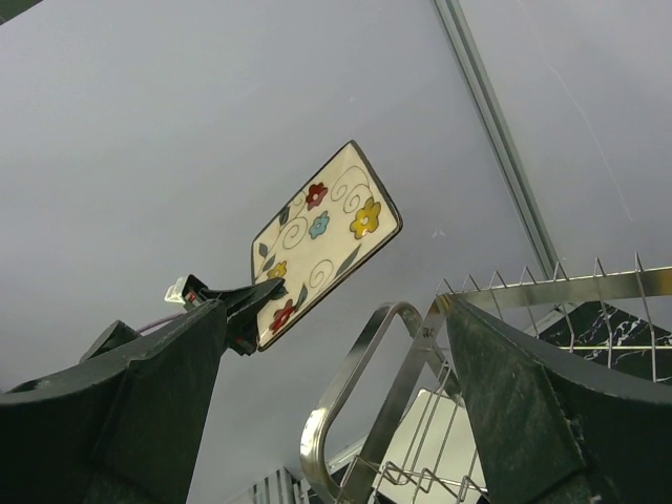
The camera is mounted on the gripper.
1. Does the TCP fall short of the flower-patterned plate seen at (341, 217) after 300 millimeters along its heading?
A) Yes B) No
B) No
2. In the left-right direction, how far is the flower-patterned plate from the fingers (mm)? A rough figure will do.
5 millimeters right
